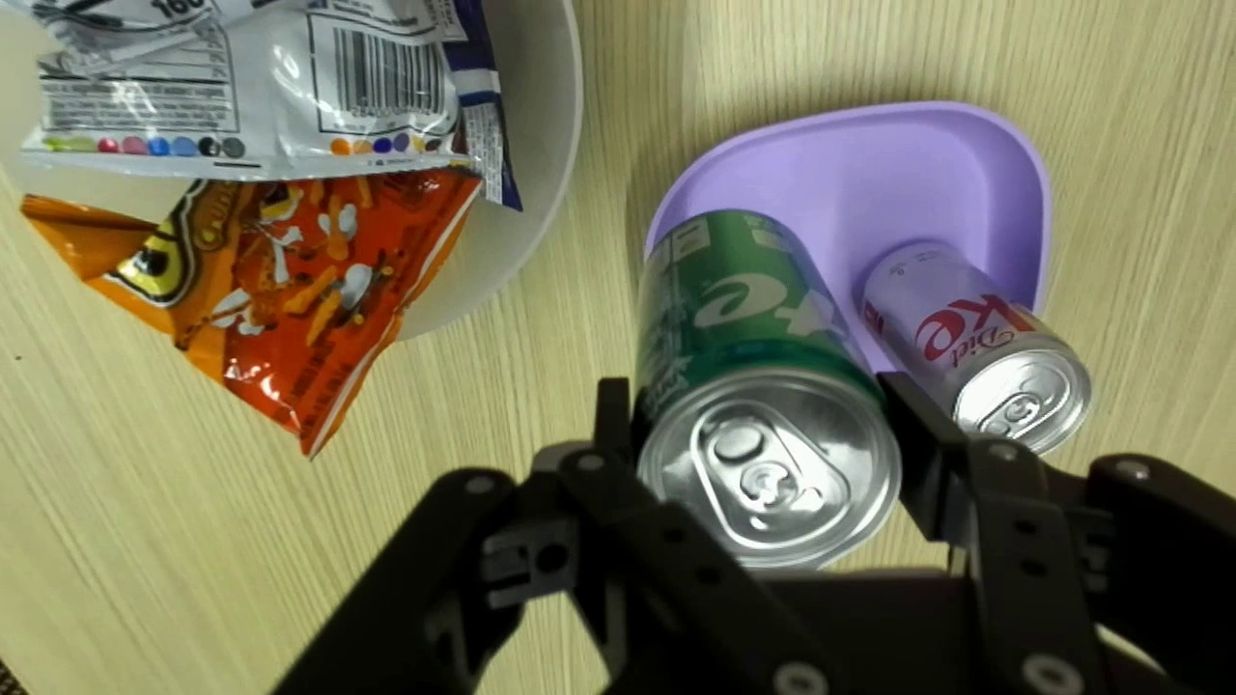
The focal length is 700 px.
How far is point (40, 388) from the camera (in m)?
0.39
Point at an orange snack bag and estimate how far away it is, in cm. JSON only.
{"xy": [276, 276], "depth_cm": 23.7}
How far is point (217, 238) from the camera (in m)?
0.23
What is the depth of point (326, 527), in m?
0.44
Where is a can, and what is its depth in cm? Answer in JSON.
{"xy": [980, 353], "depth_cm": 26.3}
